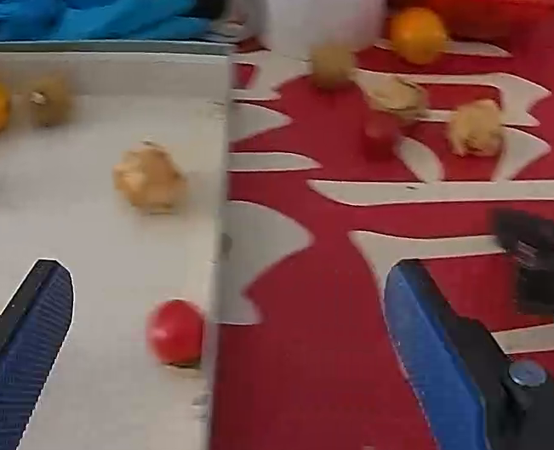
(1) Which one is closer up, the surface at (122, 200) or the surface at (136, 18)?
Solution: the surface at (122, 200)
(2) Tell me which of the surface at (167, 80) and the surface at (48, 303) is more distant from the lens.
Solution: the surface at (167, 80)
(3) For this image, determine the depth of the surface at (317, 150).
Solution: about 25.6 centimeters
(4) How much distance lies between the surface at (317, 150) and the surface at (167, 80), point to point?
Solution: about 8.6 centimeters
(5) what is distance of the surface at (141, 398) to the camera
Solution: about 18.0 centimeters
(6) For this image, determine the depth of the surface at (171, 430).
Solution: about 17.4 centimeters
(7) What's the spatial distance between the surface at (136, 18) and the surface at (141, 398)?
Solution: about 20.4 centimeters
